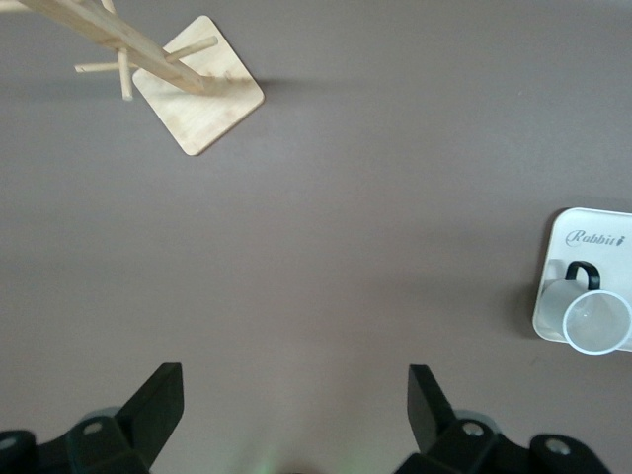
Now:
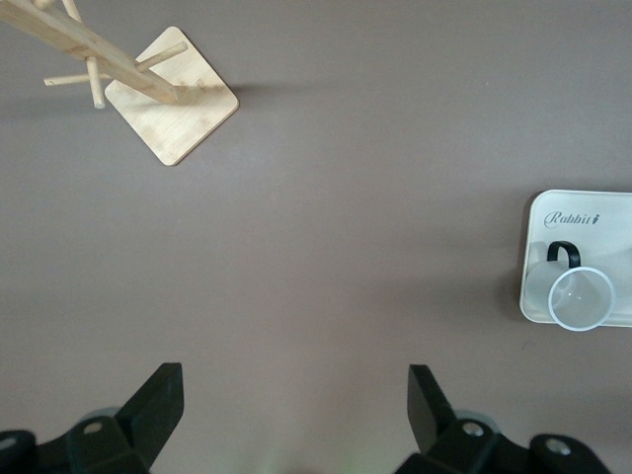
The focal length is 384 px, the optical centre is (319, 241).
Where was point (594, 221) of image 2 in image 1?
[619, 243]
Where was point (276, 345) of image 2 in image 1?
[285, 340]
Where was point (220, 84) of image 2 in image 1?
[247, 77]
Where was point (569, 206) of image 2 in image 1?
[593, 226]
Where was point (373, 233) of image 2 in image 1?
[390, 238]
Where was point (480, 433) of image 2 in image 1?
on the gripper
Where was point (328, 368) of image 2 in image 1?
[334, 367]
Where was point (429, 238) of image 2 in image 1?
[445, 247]
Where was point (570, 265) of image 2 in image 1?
[589, 286]
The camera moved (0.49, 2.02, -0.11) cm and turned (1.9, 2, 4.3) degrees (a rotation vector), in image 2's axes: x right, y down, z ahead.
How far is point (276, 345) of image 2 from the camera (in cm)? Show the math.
In image 1: (285, 340)
Lens distortion: small
Without the rotation = (285, 340) rotated by (-1.9, -2, -4.3) degrees = (279, 357)
Parallax in y = 357 − 345 = 12 px
Pixels from centre = 357 − 241 = 116 px
Depth = (focal length × move down − pixels from centre × move ahead) / parallax = (384 × 2.02 − 116 × (-0.11)) / 12 = (775.68 − (-12.76)) / 12 = 788.44 / 12 = 65.7 cm
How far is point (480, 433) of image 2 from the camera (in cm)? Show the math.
In image 1: it moves with the camera, so can't triangulate
Depth by eye ≈ 10.2 cm
